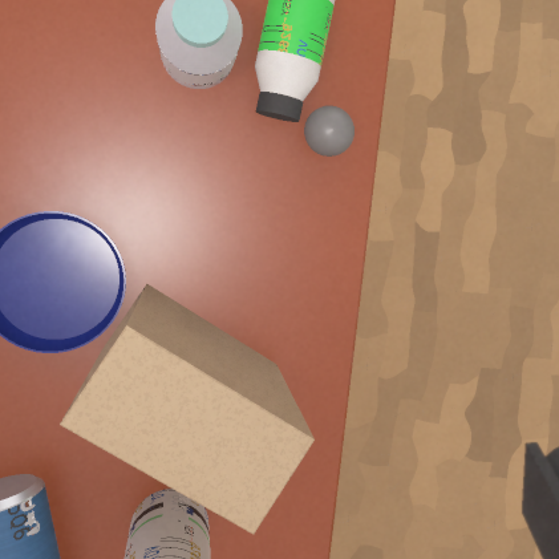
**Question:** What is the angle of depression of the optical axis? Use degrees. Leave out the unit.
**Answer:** 81

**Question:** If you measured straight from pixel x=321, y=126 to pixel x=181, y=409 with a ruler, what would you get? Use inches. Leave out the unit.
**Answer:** 8.7

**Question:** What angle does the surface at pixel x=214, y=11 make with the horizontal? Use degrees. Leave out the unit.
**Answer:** 0

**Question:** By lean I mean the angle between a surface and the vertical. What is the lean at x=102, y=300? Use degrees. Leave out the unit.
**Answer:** 90

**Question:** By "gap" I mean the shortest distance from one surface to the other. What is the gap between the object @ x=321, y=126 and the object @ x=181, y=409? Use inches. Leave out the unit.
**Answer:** 5.5

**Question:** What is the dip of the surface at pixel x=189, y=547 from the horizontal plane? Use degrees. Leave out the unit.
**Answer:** 90

